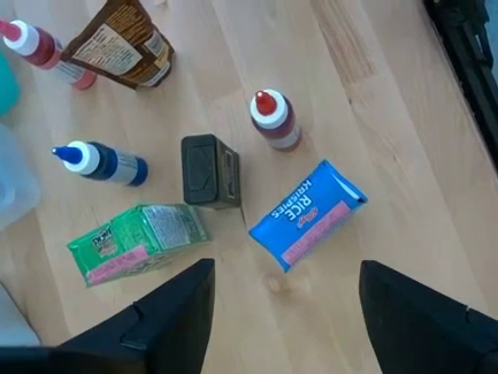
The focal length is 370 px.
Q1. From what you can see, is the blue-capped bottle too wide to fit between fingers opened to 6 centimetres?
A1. No.

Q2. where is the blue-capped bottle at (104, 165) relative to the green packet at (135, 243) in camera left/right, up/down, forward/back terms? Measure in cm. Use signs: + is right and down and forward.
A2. (-4.9, -6.5, +6.4)

